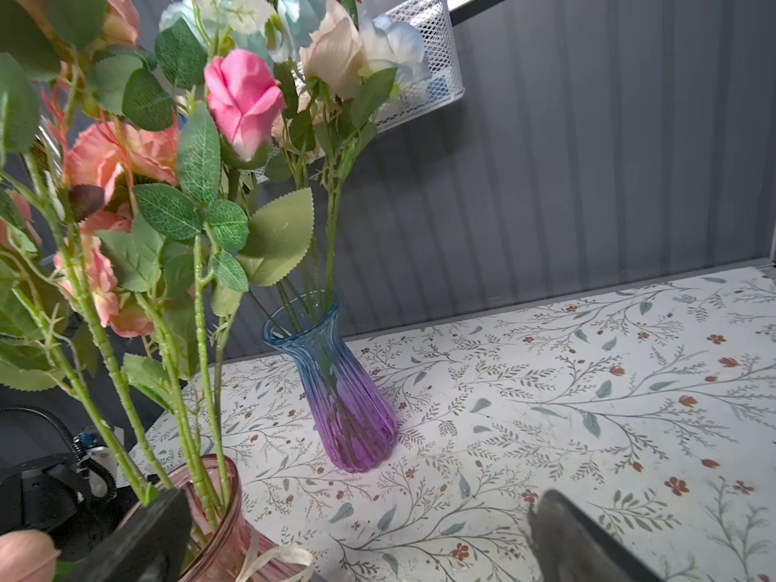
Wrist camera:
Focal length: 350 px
Distance the end effector must still advance to come level with the blue-and-purple vase at pixel (339, 394)? Answer in a sentence.
That'd be 27.9 centimetres.
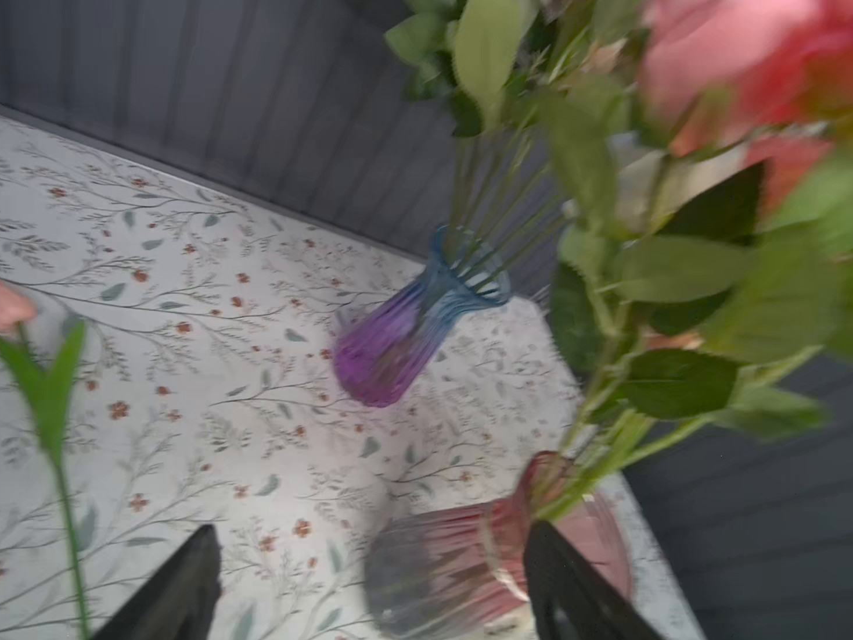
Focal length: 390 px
Distance the end effector must still advance to come level with the loose bud at pixel (53, 395)? Answer in a sentence.
That'd be 19.9 centimetres.
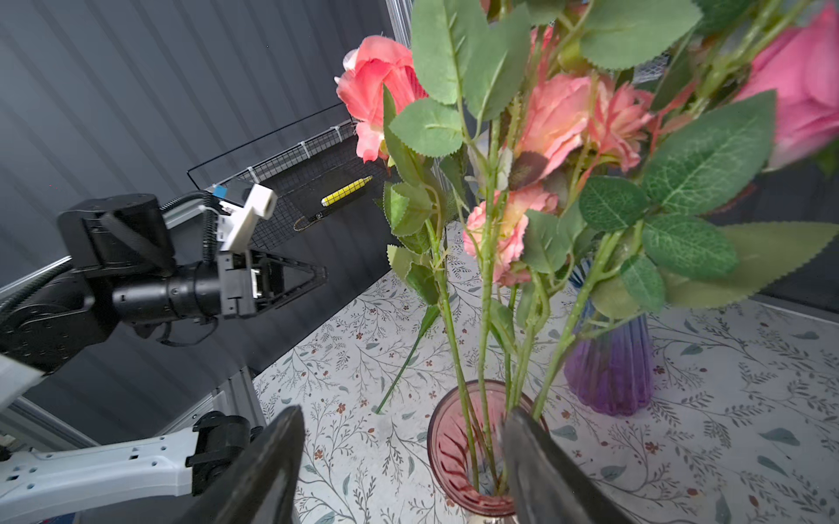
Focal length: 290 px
Distance the end effector must still advance to come level with the purple vase? Answer in a sentence.
That'd be 20.1 centimetres.
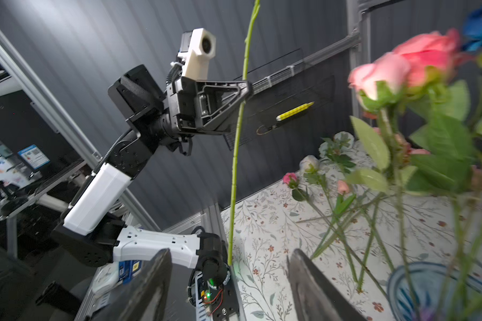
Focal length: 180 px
Distance the end effector must still advance to come level with the vase at pixel (428, 283)? Answer in a sentence.
That'd be 6.6 centimetres.
